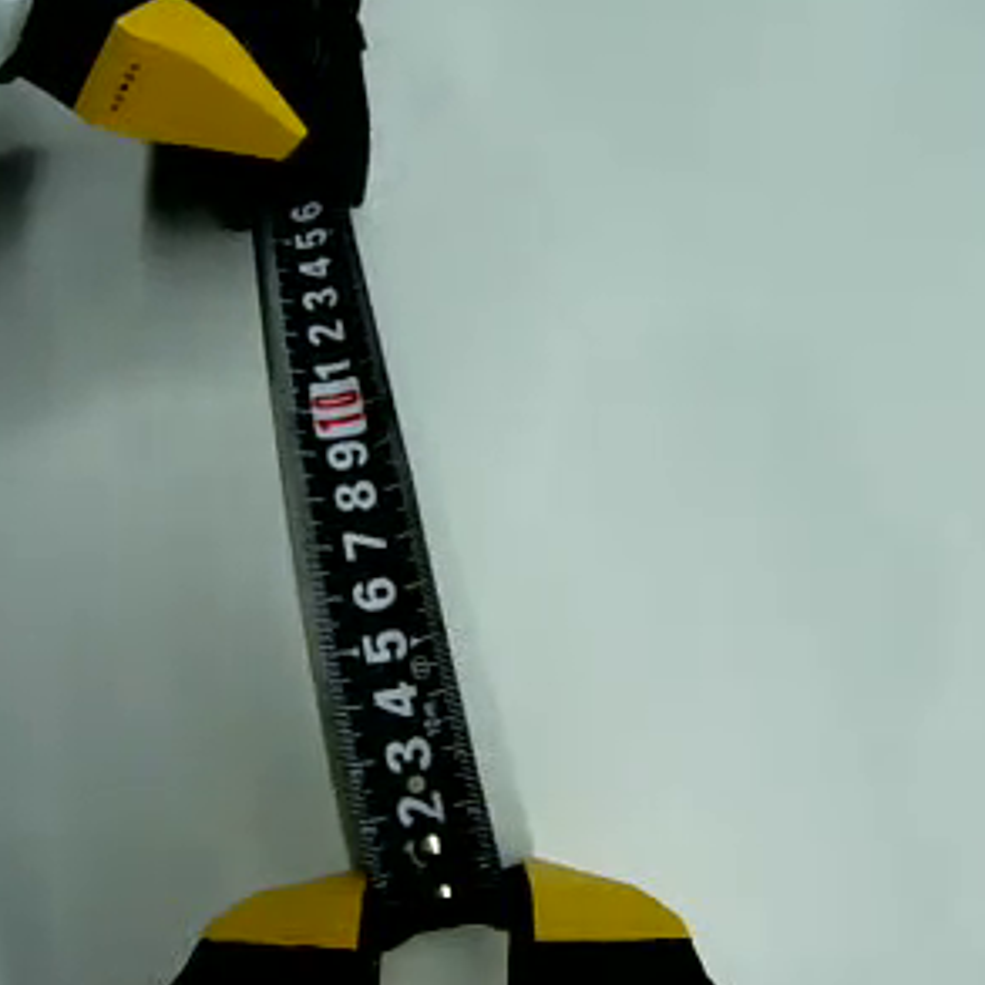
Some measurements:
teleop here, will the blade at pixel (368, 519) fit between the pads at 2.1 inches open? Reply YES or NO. YES
